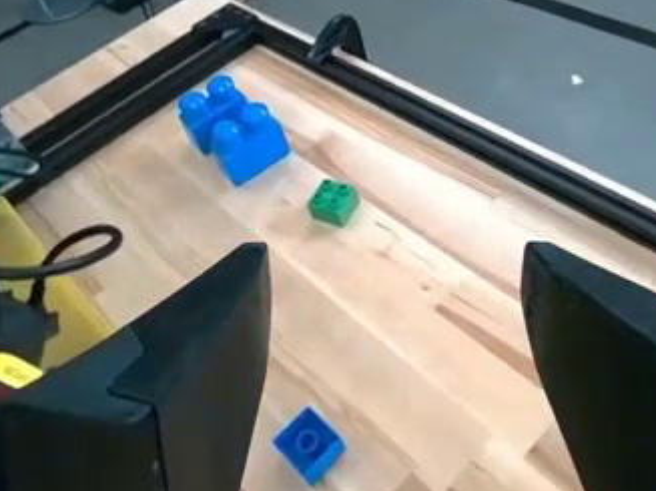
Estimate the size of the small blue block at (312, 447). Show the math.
Physical span ~ 3.8 cm
Edge pixels: (289, 424), (331, 466)
Apparent span = sqrt((331 - 289)**2 + (466 - 424)**2) = 59 px
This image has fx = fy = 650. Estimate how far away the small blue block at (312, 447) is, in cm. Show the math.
Distance from the camera = focal length * physical span / apparent span = 650 * 3.8 / 59 = 41.9 cm
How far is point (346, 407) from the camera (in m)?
0.45
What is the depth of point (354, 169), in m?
0.61
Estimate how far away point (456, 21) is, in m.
2.29
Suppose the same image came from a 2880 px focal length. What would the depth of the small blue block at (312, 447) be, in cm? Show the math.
Distance from the camera = focal length * physical span / apparent span = 2880 * 3.8 / 59 = 185.5 cm
